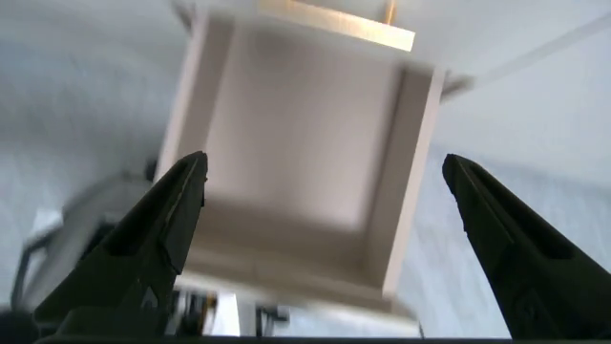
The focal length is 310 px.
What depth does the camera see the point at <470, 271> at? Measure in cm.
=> ~99.4 centimeters
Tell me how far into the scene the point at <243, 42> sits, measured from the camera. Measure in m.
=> ~0.569 meters
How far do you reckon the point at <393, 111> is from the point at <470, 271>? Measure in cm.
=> ~70.2 centimeters
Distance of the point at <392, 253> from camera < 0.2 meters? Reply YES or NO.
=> NO
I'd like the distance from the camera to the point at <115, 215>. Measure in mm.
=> ~699 millimeters
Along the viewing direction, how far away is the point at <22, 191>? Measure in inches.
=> ~37.1 inches
